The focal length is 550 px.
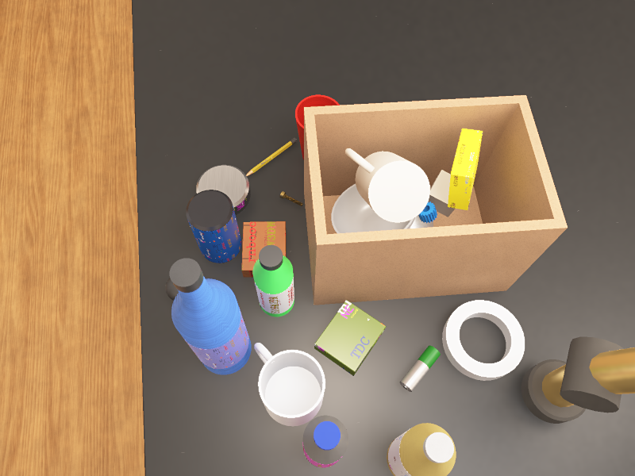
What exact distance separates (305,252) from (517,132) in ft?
1.177

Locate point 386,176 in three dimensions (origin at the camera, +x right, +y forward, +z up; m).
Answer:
(0.086, 0.683, 0.077)

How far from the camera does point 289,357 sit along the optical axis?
74.0cm

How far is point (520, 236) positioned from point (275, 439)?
42.1 cm

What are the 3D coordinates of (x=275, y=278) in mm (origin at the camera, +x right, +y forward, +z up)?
(-55, 707, -53)

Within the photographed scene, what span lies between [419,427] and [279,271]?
0.251m

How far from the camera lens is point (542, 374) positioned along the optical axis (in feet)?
2.504

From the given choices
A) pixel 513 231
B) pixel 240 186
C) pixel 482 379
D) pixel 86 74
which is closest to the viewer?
pixel 513 231

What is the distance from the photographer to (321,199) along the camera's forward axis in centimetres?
66.3

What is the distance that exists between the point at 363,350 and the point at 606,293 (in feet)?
1.307

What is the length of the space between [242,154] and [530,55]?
0.591m

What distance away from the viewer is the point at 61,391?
4.869ft

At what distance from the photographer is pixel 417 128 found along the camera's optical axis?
2.513 ft

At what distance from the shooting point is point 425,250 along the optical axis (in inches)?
26.74

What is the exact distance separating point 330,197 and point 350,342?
25.3 cm

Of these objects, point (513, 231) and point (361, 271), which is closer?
point (513, 231)

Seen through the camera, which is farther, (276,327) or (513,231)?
(276,327)

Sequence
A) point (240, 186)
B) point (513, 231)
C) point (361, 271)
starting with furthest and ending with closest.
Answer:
point (240, 186), point (361, 271), point (513, 231)

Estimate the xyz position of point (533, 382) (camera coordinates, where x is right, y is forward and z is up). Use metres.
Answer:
(0.298, 0.758, -0.200)

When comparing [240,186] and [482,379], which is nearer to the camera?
[482,379]

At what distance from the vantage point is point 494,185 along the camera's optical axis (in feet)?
2.754

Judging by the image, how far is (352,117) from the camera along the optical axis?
72.9 cm

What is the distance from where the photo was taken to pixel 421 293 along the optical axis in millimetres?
831
